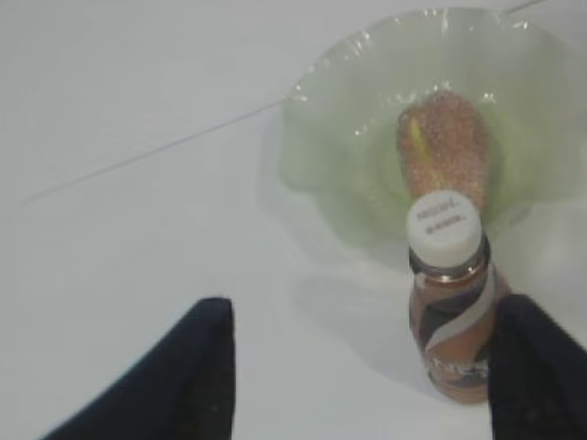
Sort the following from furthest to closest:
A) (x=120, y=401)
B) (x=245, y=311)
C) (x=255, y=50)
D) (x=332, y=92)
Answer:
(x=255, y=50) → (x=332, y=92) → (x=245, y=311) → (x=120, y=401)

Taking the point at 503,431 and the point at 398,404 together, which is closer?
the point at 503,431

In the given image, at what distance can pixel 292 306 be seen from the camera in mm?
494

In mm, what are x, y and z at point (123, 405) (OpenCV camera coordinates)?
(-20, 21, 88)

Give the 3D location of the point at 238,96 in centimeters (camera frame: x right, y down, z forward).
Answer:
(-4.8, -10.7, 62.2)

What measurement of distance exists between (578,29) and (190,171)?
33.6 cm

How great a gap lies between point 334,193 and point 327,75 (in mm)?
99

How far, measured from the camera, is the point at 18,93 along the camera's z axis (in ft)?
2.319

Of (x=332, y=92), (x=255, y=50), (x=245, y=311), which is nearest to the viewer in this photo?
(x=245, y=311)

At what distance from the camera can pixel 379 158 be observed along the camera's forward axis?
0.537 metres

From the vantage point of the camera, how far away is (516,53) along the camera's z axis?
0.515m

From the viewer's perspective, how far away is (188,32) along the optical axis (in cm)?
68.9

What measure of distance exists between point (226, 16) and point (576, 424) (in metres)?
0.653

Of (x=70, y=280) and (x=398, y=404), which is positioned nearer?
(x=398, y=404)

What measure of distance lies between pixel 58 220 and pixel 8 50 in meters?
0.254

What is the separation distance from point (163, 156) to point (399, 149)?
0.220 m

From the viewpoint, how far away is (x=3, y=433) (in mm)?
506

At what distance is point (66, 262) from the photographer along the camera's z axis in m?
0.572

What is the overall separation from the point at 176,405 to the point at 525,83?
1.563ft

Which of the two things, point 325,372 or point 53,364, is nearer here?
point 325,372

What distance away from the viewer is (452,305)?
33.7 cm

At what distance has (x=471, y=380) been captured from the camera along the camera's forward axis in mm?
387

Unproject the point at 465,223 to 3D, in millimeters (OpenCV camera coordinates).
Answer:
(74, 2, 304)
